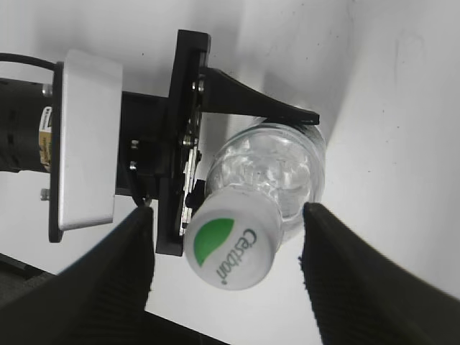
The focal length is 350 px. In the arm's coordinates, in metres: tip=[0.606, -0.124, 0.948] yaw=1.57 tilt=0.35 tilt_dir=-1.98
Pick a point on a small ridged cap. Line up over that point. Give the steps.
Small ridged cap: at (232, 247)
Spot straight below the gripper: (228, 233)
Gap right in the picture: about 0.004 m
Gap up in the picture: about -0.001 m
Picture right, in the arm's axes = (cos(yaw), sin(yaw)) = (cos(1.57), sin(1.57)) = (0.001, 1.000)
Picture up, in the arm's axes = (-sin(yaw), cos(yaw)) = (-1.000, 0.001)
Move = gap right * picture right + gap up * picture up = 0.004 * (0.001, 1.000) + (-0.001) * (-1.000, 0.001) = (0.001, 0.004) m
New position = tip + move = (0.606, -0.124) + (0.001, 0.004) = (0.607, -0.120) m
Length of the move = sqrt(0.001^2 + 0.004^2) = 0.004 m
Lined up before the move (within 0.02 m)? 0.004 < 0.02, so yes
